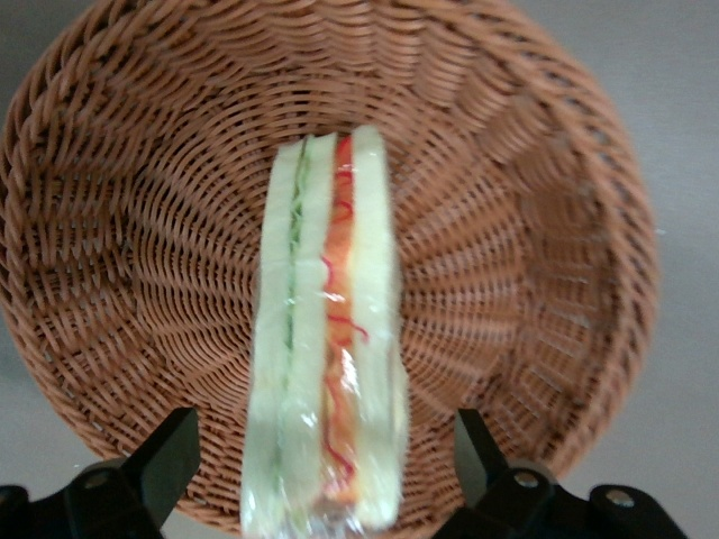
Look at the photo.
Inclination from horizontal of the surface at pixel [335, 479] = 31°
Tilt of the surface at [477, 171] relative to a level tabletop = 10°
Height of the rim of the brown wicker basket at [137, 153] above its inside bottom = 4.3 centimetres
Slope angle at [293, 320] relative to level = 46°
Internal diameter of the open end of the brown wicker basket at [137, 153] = 27.7 centimetres
